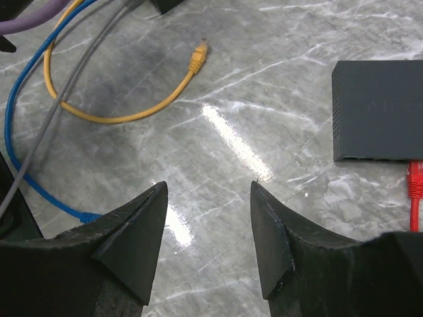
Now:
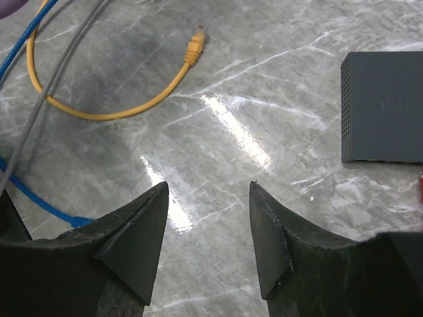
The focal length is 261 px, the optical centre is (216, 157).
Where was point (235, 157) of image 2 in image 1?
[235, 157]
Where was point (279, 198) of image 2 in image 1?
[276, 194]
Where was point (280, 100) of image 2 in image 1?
[276, 104]
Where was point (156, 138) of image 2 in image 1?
[162, 139]
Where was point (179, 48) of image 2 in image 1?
[184, 58]
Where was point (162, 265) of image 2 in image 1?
[165, 258]
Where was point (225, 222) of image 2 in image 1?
[225, 217]
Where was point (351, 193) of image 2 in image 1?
[343, 190]
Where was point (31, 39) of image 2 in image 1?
[48, 50]
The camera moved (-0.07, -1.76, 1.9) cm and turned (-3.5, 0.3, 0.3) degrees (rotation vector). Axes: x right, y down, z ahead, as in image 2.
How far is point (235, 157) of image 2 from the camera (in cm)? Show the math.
Same point in image 1: (235, 157)
Lens distortion: small
Without the rotation = (235, 157) rotated by (3.5, -0.3, -0.3) degrees = (234, 141)
Disparity in y = 141 - 157 = -16 px
Pixels from centre = 141 - 157 = -16 px
Depth = (focal length * move down - pixels from centre * move ahead) / disparity = (261 * (-1.76) - (-16) * 1.9) / (-16) = (-459.36 - (-30.4)) / (-16) = -428.96 / (-16) = 26.8 cm
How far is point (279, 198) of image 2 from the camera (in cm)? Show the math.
Same point in image 1: (276, 194)
Lens distortion: small
Without the rotation = (276, 194) rotated by (3.5, -0.3, -0.3) degrees = (274, 178)
Disparity in y = 178 - 198 = -20 px
Pixels from centre = 178 - 157 = 21 px
Depth = (focal length * move down - pixels from centre * move ahead) / disparity = (261 * (-1.76) - 21 * 1.9) / (-20) = (-459.36 - 39.9) / (-20) = -499.26 / (-20) = 25.0 cm
